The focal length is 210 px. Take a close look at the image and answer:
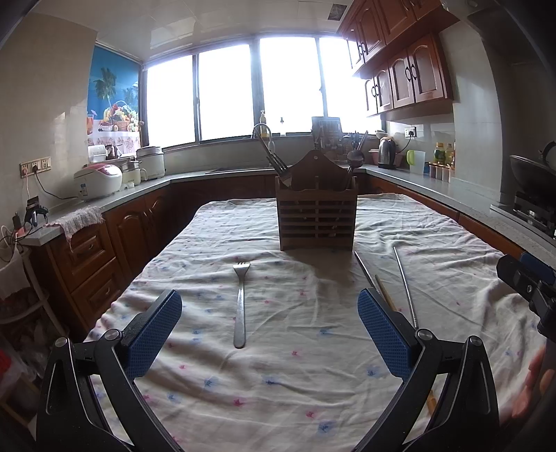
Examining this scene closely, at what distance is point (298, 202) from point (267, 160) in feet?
5.34

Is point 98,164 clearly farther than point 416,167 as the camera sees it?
No

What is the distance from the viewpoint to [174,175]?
1.79m

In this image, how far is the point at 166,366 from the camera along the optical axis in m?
0.17

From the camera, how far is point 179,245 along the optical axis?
1.476 feet

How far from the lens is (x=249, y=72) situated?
1.80 metres

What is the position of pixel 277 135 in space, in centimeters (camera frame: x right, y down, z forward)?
(9.0, -86.8, 187.5)

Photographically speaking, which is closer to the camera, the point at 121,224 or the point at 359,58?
the point at 121,224

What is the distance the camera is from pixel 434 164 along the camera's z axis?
3.115 feet

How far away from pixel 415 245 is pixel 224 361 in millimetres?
417

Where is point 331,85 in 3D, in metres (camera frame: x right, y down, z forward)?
(0.662, -1.469, 1.784)

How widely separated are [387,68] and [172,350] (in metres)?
1.91

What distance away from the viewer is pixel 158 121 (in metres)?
2.00

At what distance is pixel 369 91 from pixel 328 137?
66.3cm

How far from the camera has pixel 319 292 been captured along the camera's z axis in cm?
27.7

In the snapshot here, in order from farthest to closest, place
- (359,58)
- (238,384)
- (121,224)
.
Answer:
(359,58) → (121,224) → (238,384)

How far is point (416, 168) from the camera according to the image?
1157mm

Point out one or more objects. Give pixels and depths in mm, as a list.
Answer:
- wooden slatted utensil holder (317, 220): 378 mm
- table (278, 375): 163 mm
- steel fork (240, 303): 269 mm
- rice cooker (98, 181): 968 mm
